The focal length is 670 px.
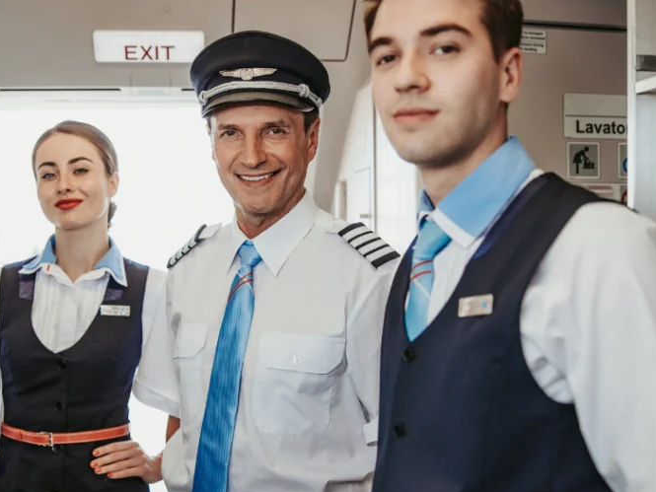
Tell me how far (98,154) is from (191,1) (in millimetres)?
895

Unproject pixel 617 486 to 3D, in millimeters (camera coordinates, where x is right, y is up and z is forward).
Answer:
(405, -339, 981)

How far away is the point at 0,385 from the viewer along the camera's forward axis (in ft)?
6.76

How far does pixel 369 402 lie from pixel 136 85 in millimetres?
1842

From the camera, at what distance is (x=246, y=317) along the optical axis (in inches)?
63.6

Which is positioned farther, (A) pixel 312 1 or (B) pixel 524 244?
(A) pixel 312 1

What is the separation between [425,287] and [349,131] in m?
1.98

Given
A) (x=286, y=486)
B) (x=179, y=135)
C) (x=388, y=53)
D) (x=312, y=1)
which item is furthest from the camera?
(x=179, y=135)

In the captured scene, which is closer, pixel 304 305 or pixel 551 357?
pixel 551 357

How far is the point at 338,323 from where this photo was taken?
1577 millimetres

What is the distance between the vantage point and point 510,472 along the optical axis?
40.4 inches

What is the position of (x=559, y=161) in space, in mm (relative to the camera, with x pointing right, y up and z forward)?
(787, 290, 2350)

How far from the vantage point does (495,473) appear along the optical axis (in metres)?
1.03

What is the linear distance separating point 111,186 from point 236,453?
105 centimetres

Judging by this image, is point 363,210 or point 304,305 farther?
point 363,210

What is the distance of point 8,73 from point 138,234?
40.8 inches

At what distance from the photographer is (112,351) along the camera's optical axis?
6.47 feet

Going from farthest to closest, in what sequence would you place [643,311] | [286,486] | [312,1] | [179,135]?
1. [179,135]
2. [312,1]
3. [286,486]
4. [643,311]

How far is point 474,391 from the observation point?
1029 mm

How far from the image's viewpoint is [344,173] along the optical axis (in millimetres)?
3161

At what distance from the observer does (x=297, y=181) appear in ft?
5.60

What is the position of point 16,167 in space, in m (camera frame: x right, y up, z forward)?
(-1.50, 0.38, 3.10)

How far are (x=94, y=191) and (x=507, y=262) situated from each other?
1.45 meters
